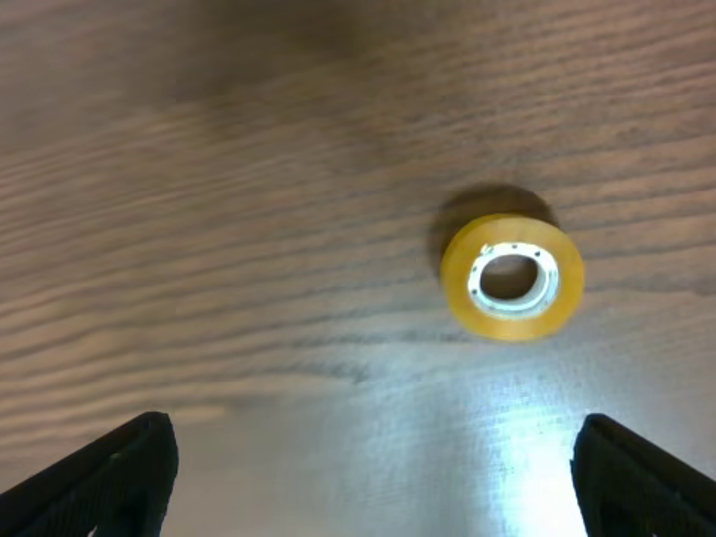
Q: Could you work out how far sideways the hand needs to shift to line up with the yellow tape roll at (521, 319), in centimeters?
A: 6.3 centimeters to the right or so.
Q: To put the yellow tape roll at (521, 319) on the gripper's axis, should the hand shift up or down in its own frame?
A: Move the gripper down.
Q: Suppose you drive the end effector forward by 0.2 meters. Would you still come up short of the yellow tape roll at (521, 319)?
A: Nope.
